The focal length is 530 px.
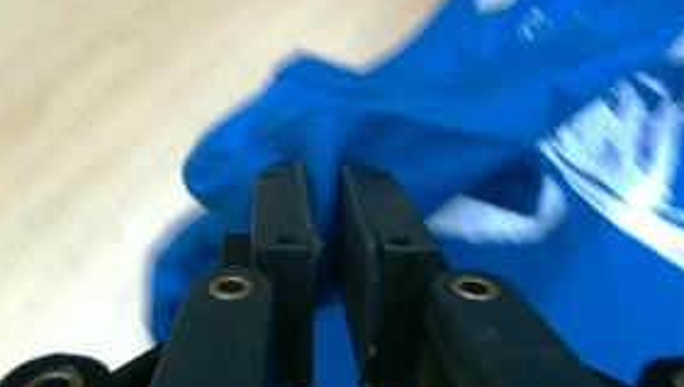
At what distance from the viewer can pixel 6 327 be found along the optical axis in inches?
6.63

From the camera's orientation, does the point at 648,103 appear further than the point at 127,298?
Yes

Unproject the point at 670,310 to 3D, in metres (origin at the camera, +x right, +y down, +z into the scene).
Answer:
(0.098, 0.036, 0.171)

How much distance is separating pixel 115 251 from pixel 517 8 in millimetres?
175

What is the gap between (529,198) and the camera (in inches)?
7.35

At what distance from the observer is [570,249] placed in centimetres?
18.0

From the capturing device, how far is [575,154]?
19.7cm

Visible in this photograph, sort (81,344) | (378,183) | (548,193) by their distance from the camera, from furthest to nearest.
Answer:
(548,193)
(81,344)
(378,183)

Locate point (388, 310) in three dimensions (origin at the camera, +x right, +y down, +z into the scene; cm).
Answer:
(0.7, 1.8, 8.4)

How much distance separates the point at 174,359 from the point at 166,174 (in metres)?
0.149

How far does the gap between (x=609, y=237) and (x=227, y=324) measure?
15.4 centimetres

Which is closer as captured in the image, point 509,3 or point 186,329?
point 186,329

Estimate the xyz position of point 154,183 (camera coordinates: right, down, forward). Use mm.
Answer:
(-72, -4, 195)

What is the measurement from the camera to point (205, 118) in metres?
0.209

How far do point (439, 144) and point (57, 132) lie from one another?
157mm

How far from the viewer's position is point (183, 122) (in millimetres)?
209

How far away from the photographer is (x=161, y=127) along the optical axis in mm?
208

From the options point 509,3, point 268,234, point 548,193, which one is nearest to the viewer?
point 268,234

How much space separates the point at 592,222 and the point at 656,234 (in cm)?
1.9

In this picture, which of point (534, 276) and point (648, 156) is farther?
point (648, 156)

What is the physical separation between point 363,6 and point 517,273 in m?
0.133

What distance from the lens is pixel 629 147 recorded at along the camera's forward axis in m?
0.198

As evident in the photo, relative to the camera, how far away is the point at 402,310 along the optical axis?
84mm
